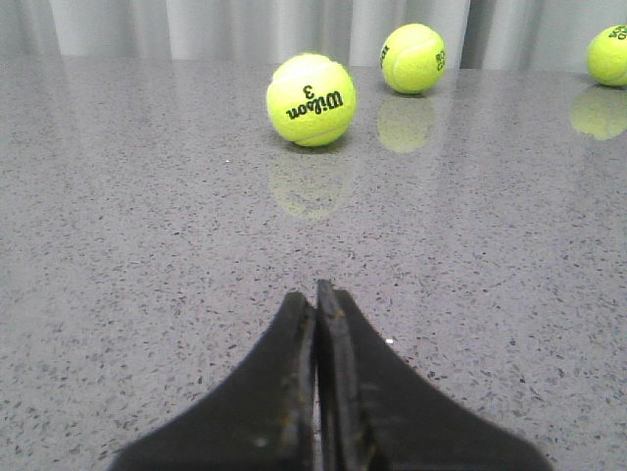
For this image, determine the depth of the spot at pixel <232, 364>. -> approximately 18.3 cm
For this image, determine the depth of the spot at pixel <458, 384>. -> approximately 17.8 cm
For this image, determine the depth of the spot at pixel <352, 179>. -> approximately 33.0 cm
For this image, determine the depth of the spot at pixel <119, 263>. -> approximately 24.0 cm
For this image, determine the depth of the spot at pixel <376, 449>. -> approximately 6.1 cm
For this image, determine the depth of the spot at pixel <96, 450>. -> approximately 15.3 cm
